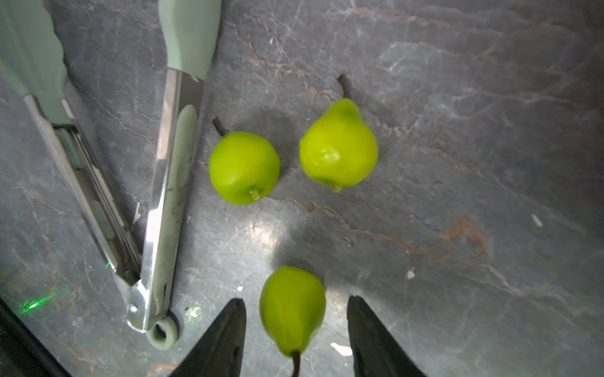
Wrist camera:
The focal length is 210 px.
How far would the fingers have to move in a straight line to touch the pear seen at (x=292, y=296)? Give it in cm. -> It measures 0.9 cm.
